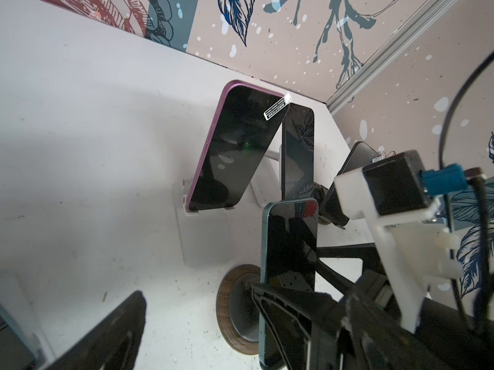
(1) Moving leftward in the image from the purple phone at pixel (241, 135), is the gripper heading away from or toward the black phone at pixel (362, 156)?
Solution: away from
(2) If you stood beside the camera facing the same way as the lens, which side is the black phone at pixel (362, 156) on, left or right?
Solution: right
